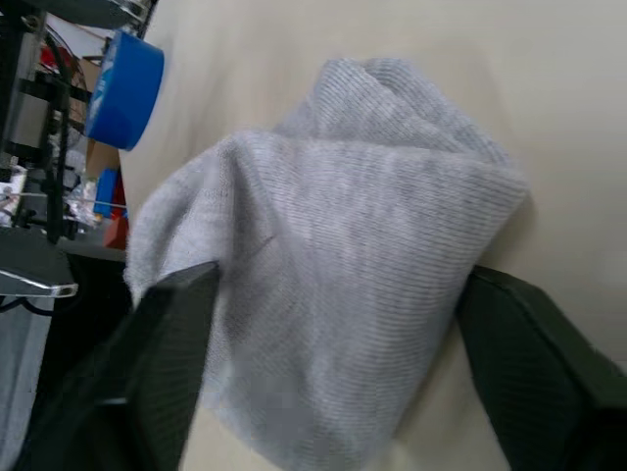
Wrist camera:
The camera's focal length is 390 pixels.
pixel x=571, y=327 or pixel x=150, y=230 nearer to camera Of pixel x=150, y=230 and pixel x=571, y=327, the one nearer the lens is pixel x=571, y=327.
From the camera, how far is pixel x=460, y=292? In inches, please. Pixel x=460, y=292 is at a depth of 3.3 inches.
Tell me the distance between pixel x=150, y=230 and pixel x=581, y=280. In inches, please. The real-world distance between pixel x=150, y=230 and pixel x=581, y=280 is approximately 4.8 inches.
